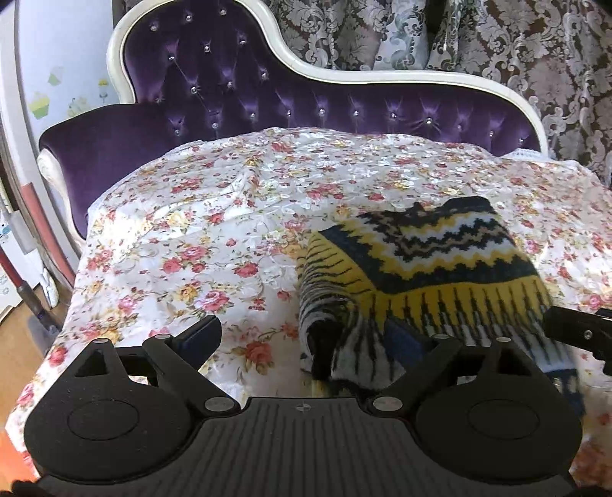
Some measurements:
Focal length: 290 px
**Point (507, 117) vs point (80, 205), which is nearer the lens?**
point (80, 205)

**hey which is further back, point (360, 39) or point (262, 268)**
point (360, 39)

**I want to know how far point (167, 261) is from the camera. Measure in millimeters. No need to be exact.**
275

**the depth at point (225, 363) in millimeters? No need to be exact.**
178

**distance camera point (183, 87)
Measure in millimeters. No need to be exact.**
591

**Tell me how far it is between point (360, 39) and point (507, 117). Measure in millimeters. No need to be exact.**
427

